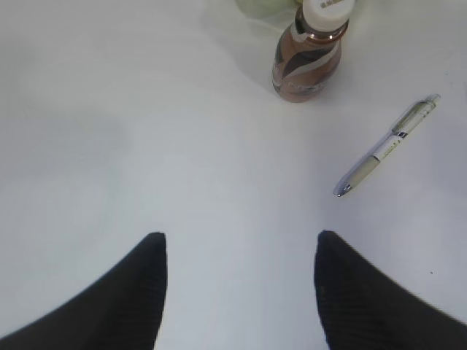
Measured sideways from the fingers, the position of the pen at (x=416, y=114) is 18 cm right.
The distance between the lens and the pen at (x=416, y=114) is 37 cm.
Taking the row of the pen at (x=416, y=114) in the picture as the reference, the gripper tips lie below it.
